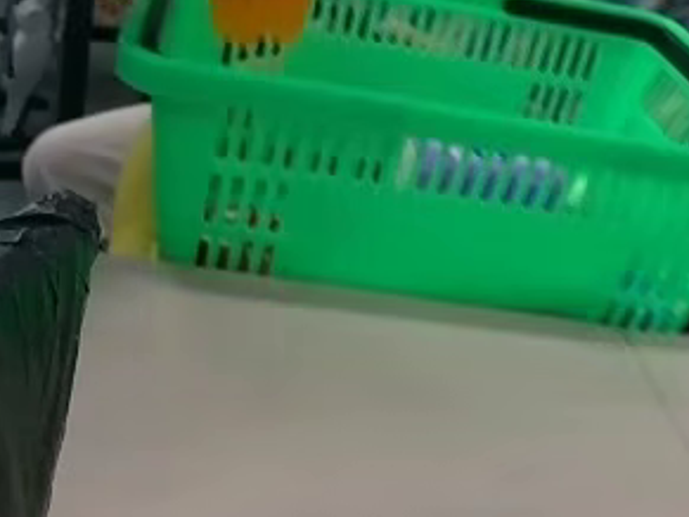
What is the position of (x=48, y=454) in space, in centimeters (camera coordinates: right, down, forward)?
(-2.7, 1.8, 8.8)

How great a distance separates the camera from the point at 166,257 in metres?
0.533

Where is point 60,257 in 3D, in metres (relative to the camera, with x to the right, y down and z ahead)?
(-0.027, 0.000, 0.088)

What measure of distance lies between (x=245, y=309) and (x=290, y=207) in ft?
0.200

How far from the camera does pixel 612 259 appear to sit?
0.538 m

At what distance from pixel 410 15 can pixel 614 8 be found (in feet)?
0.542

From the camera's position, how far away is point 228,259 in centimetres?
53.3

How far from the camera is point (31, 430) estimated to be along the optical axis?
8.3 cm

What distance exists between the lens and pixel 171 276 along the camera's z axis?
0.512m

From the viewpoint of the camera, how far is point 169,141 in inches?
19.14

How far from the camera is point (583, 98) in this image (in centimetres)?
77.0

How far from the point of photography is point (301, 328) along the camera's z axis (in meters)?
0.497

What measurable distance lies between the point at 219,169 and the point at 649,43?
0.415 metres

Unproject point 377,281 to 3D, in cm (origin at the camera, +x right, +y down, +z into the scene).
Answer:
(1.9, 1.2, 54.0)

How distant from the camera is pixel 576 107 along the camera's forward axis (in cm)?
77.3
